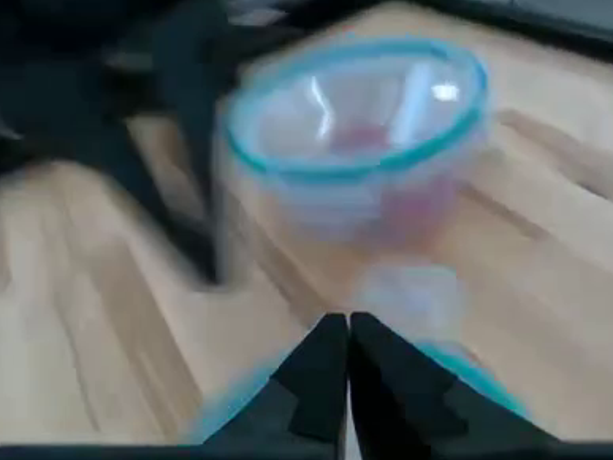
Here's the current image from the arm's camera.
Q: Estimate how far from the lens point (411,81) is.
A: 14.5 in
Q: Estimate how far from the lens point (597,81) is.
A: 17.0 in
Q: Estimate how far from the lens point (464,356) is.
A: 10.3 in
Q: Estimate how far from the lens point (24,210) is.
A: 20.3 in
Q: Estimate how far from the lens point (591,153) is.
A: 14.3 in
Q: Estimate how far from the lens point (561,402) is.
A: 9.1 in
